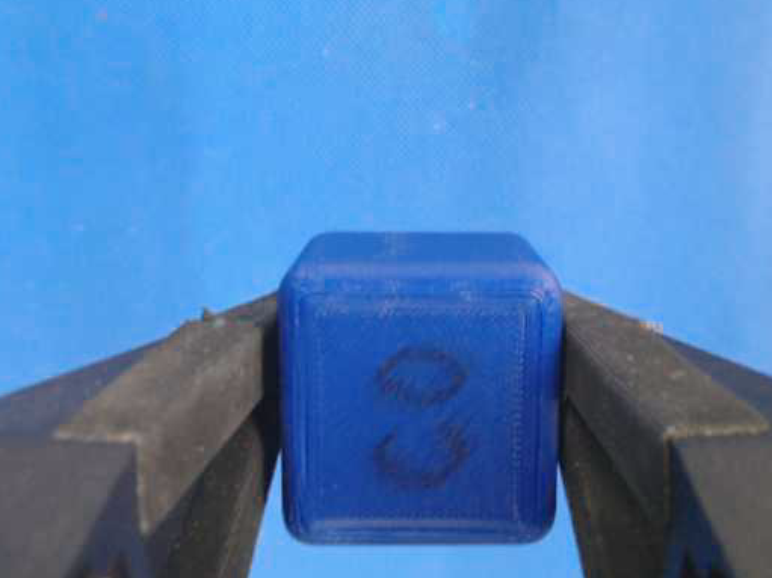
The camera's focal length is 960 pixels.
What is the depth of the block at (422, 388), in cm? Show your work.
Actual size ≈ 3.7 cm
Edges: (281, 388), (559, 388)
Size in pixels = 559 - 281 = 278 px
Distance = focal length · actual size / size in pixels = 960 · 3.7 / 278 = 12.8 cm
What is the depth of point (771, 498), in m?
0.088
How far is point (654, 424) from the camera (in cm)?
9.9
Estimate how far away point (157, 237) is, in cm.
25.8
